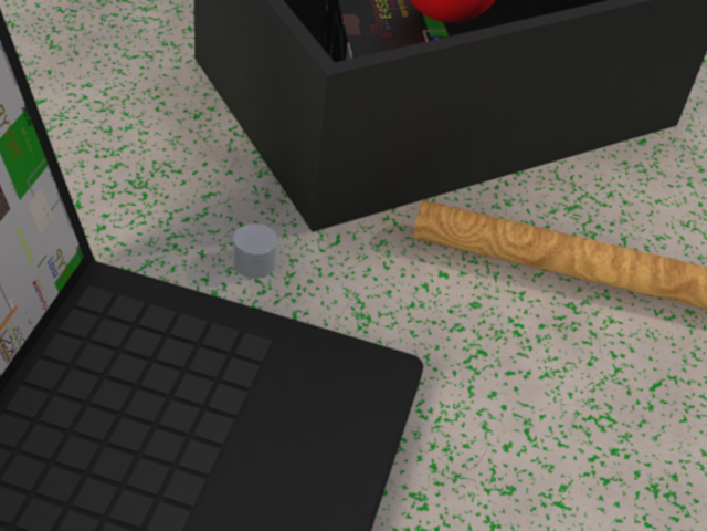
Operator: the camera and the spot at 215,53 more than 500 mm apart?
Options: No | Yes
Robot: Yes
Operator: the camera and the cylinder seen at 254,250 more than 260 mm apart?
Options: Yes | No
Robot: Yes
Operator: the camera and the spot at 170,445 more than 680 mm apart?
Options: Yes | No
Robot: No
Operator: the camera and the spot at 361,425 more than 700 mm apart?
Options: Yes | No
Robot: No
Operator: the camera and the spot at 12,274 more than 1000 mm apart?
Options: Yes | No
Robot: No
